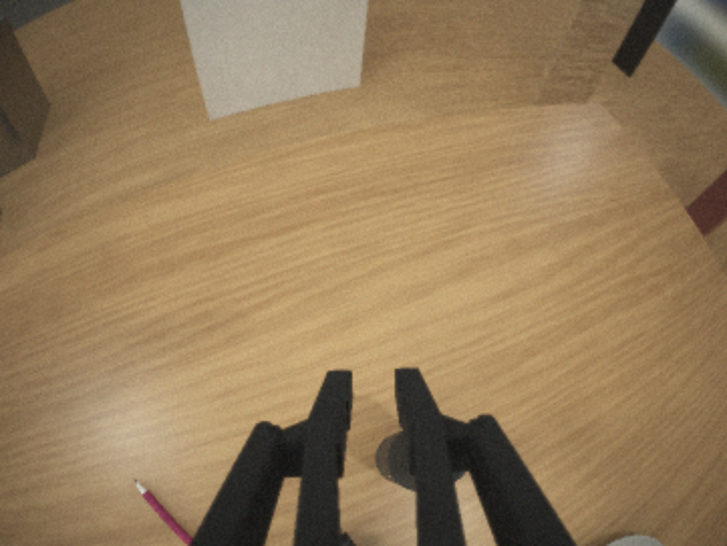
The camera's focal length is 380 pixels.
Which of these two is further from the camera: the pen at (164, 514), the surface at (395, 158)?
The surface at (395, 158)
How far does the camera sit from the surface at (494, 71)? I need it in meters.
1.825 meters
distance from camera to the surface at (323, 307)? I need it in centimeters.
37.5 centimeters
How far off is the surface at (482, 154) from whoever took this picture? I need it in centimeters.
49.6 centimeters
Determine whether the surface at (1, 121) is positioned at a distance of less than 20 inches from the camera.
No
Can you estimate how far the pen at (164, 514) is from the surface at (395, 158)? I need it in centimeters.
47.7 centimeters
